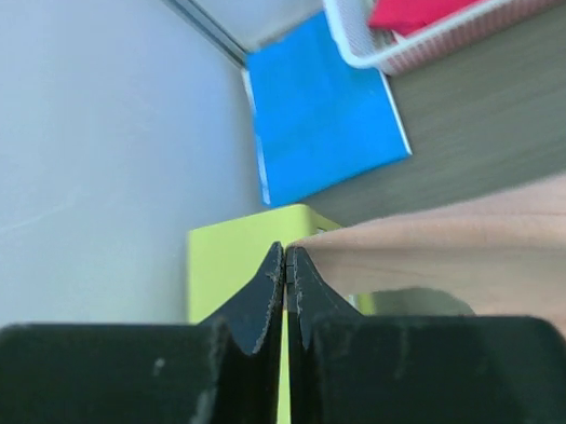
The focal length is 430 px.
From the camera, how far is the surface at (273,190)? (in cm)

67.8 centimetres

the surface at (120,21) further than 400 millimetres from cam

Yep

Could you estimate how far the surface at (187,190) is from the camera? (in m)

0.589 metres

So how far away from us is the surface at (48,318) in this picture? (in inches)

14.8 inches

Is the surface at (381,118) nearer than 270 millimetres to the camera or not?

Nope

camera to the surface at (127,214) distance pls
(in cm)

48.7 centimetres

